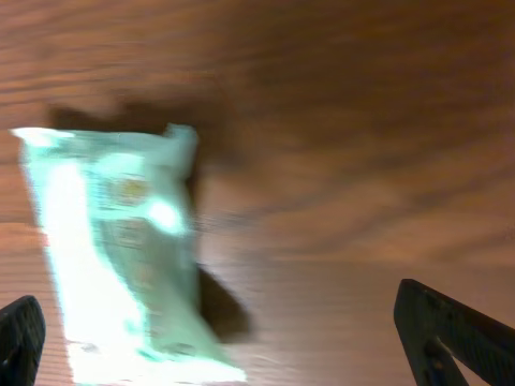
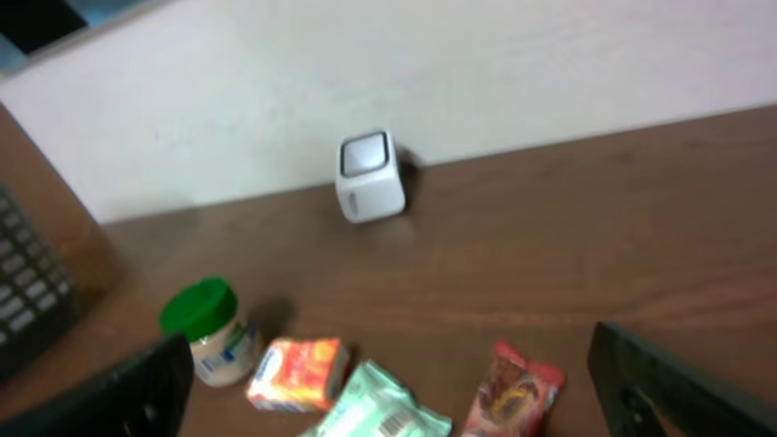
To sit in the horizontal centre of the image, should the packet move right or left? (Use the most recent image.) Left
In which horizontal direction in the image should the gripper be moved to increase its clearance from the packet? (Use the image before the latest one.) Right
